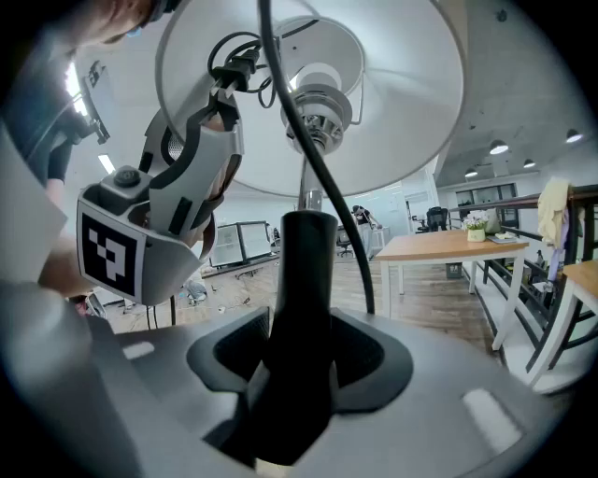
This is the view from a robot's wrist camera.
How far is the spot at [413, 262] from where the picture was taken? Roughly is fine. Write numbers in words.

Seventy centimetres.

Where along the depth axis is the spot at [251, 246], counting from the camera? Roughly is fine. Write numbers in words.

One hundred fifty-three centimetres.

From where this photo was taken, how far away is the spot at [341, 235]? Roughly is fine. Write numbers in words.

Four hundred eighty-seven centimetres.

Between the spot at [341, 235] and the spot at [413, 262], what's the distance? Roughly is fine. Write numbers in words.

Four hundred twenty-five centimetres.

